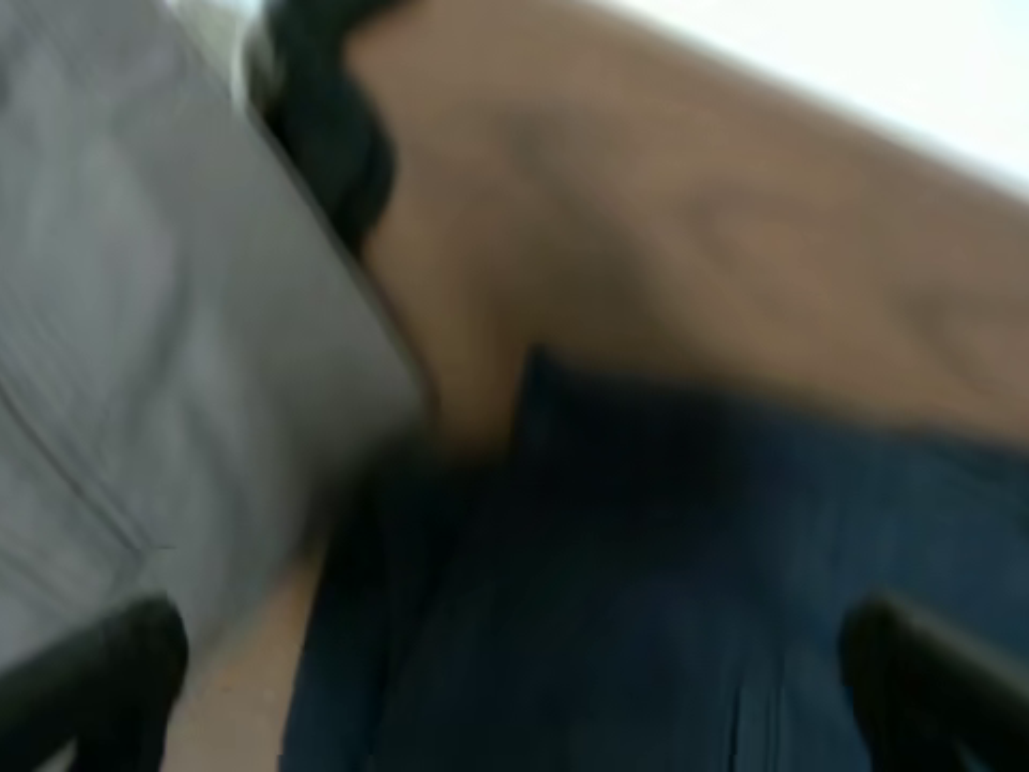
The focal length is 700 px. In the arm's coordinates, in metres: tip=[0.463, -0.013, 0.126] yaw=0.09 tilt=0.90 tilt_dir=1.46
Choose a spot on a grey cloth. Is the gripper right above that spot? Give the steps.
Grey cloth: at (39, 342)
Spot straight below the gripper: (404, 664)
Offset right in the picture: about -0.108 m
Offset up in the picture: about 0.077 m
Picture right, in the arm's axes = (cos(yaw), sin(yaw)) = (cos(0.09), sin(0.09)) = (0.996, 0.090)
Picture up, in the arm's axes = (-sin(yaw), cos(yaw)) = (-0.090, 0.996)
Move = offset right * picture right + offset up * picture up = -0.108 * (0.996, 0.090) + 0.077 * (-0.090, 0.996) = (-0.114, 0.067) m
New position = tip + move = (0.463, -0.013) + (-0.114, 0.067) = (0.349, 0.054) m
Length of the move = sqrt((-0.114)^2 + 0.067^2) = 0.132 m
Lined up (within 0.02 m)? 0.132 >= 0.02, so no
